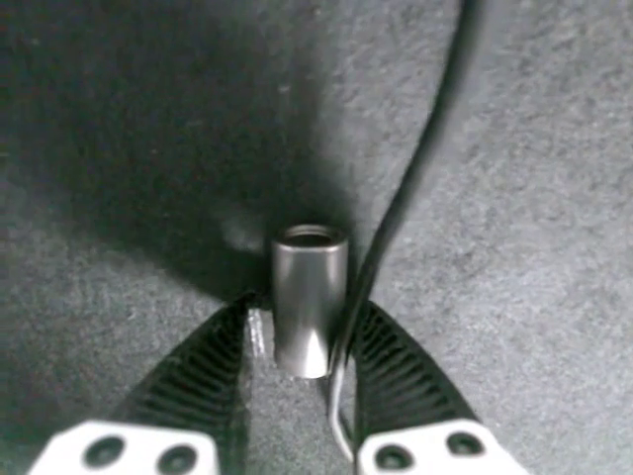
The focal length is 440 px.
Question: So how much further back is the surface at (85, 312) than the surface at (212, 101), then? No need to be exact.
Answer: about 2 centimetres

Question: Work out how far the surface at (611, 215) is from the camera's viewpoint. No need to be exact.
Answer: about 11 centimetres

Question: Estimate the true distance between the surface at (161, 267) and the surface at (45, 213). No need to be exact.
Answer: about 3 centimetres

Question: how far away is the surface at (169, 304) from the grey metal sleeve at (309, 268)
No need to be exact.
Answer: about 4 centimetres

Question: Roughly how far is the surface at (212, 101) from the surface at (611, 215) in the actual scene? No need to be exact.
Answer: about 10 centimetres

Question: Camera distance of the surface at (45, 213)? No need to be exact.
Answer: about 11 centimetres

